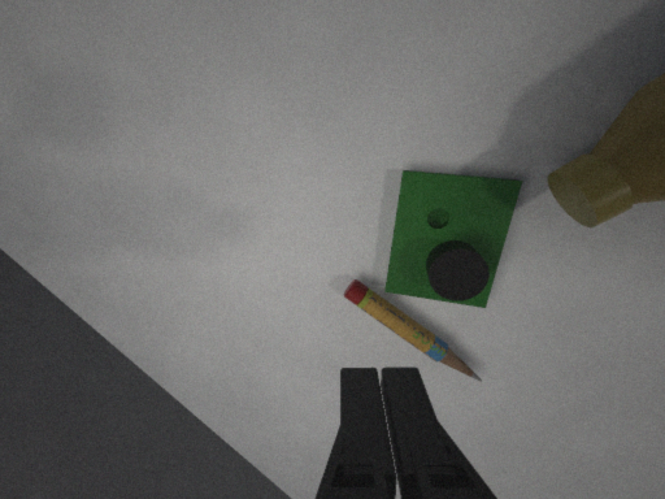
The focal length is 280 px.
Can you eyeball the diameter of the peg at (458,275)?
~3.0 cm.
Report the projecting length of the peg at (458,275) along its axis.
~1.6 cm.
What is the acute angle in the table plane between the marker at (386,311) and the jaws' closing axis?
~35°.
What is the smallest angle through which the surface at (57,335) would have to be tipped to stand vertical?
~0°.
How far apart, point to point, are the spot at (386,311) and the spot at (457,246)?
~6.0 cm.
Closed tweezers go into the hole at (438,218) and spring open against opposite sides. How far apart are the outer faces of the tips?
~1.2 cm.
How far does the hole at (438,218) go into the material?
~0.7 cm.
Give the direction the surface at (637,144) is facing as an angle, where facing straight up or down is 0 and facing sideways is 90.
~51°.
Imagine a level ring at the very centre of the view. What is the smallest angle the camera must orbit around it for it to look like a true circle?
~22°.
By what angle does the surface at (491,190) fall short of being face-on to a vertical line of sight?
~0°.
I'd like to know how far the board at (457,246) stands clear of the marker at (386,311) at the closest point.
~0.6 cm.
